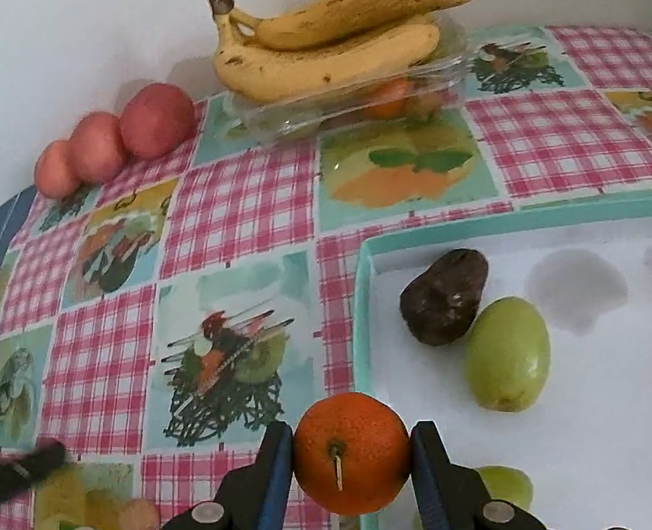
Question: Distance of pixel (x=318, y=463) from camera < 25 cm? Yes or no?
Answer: Yes.

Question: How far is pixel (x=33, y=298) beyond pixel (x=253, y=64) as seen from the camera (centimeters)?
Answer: 6.8

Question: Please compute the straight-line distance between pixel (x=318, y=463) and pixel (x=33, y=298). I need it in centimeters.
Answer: 38.1

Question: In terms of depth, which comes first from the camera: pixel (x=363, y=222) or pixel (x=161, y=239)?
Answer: pixel (x=363, y=222)

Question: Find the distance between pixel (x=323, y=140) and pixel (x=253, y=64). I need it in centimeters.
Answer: 8.4

